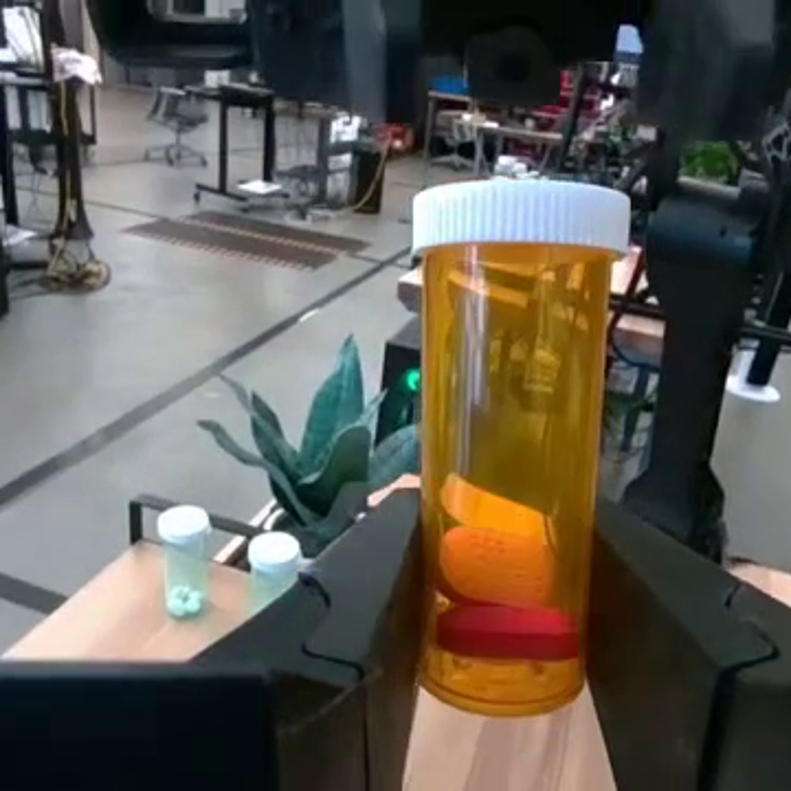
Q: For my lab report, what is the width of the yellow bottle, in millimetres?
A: Something like 22 mm.
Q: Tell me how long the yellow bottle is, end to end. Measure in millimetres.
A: About 63 mm, I think.
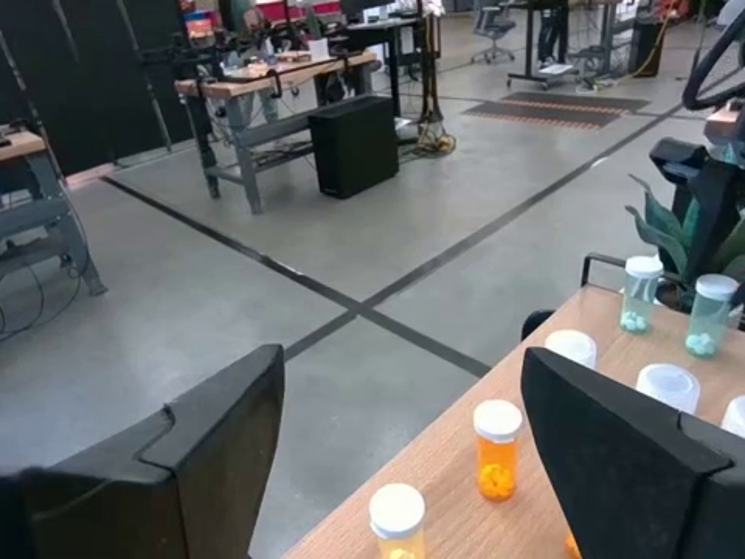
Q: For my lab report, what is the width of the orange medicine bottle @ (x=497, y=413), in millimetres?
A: Something like 22 mm.
